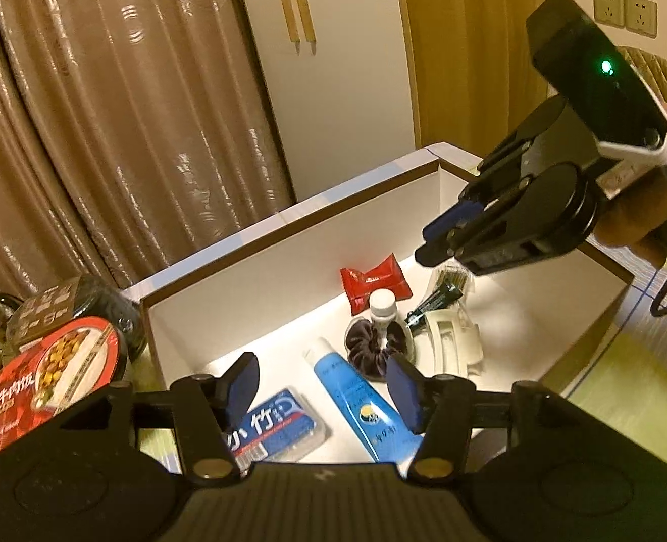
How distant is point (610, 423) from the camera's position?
248 mm

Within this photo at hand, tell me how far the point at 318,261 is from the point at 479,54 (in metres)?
0.598

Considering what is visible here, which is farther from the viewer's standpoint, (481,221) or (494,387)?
(494,387)

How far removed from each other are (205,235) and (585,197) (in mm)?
1495

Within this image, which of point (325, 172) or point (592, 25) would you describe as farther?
point (325, 172)

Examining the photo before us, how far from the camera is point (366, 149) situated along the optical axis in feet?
2.860

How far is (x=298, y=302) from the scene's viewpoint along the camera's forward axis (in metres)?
0.393

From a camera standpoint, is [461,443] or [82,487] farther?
[461,443]

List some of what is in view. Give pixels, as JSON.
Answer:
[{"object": "checked desk", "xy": [645, 401]}]

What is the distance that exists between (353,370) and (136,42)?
1.227 m

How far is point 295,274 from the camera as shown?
1.218 ft

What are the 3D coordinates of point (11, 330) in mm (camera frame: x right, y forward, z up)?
(-395, 332, -74)

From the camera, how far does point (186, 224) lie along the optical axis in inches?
55.59

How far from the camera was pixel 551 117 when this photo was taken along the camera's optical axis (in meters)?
0.182

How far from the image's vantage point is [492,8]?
0.589m

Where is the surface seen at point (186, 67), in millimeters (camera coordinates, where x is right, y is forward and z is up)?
(-494, 1067, 686)

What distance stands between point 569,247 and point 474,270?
0.063 meters

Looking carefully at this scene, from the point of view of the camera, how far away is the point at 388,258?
399 mm
